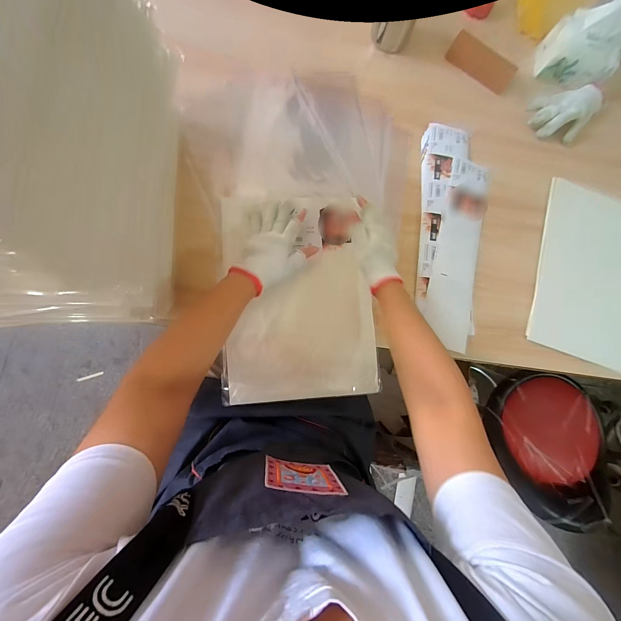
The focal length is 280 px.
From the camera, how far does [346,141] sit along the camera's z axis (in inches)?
22.10

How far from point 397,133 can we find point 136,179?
1.630ft

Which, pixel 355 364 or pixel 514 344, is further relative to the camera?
pixel 514 344

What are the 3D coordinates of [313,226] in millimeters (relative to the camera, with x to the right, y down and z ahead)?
(5, -157, 519)

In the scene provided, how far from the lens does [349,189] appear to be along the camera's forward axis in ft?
1.788

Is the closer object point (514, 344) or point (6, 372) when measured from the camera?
point (514, 344)

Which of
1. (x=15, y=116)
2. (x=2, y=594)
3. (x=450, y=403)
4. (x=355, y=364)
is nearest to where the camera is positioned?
(x=2, y=594)

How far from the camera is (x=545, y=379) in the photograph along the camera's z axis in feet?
2.604

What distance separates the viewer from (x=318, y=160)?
559mm

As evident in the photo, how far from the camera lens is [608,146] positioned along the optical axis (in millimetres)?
811

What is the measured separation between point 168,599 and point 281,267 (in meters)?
0.380

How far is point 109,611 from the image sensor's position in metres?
0.143

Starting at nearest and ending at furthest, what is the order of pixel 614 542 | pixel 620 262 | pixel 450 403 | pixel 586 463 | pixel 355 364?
pixel 450 403
pixel 355 364
pixel 620 262
pixel 586 463
pixel 614 542

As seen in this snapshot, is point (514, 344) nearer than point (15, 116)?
No

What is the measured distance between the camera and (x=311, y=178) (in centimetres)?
55.4

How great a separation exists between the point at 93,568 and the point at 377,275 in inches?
15.83

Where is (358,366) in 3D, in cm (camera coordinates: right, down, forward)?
(8.6, 10.0, 50.1)

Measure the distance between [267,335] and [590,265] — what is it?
854 millimetres

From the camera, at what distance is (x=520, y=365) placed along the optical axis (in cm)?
54.8

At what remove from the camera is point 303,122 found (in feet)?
1.859

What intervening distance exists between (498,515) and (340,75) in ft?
2.502

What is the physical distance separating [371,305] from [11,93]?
470 millimetres

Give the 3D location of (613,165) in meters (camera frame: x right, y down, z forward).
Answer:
(0.873, -0.419, 0.803)
